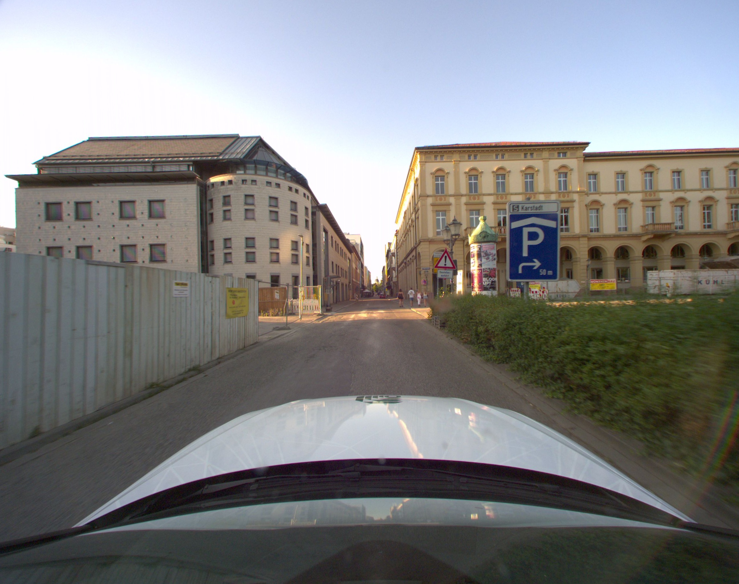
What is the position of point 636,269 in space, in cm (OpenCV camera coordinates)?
(3046, -242, 3214)

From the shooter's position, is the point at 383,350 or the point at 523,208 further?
the point at 383,350

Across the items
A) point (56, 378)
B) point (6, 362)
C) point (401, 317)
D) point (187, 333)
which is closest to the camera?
point (6, 362)

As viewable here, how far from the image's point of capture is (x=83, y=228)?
22851mm

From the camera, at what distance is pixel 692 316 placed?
2.27 metres

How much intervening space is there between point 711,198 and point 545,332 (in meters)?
48.0

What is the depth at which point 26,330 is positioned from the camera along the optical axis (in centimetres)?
300

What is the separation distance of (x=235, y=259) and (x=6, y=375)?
2212cm

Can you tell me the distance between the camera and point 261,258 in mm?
23570

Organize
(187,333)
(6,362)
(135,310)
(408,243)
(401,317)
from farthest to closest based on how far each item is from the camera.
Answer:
(408,243)
(401,317)
(187,333)
(135,310)
(6,362)

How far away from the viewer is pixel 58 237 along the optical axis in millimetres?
22857

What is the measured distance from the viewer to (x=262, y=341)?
8949 millimetres

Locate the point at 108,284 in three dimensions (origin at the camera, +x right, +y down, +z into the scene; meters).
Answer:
(-3.74, -0.08, 3.89)

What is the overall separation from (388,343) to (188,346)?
484 centimetres

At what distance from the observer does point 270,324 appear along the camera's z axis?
13.6m

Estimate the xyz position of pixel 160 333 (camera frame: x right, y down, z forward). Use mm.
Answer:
(-3761, 749, 4867)

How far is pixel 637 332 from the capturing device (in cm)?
241

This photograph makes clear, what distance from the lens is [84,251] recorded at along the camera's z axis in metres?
23.0

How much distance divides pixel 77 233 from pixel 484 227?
1240 inches

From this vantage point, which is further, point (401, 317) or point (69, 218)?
point (69, 218)

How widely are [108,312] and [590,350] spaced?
6123mm

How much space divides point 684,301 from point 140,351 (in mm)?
6807

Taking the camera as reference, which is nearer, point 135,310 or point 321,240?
point 135,310
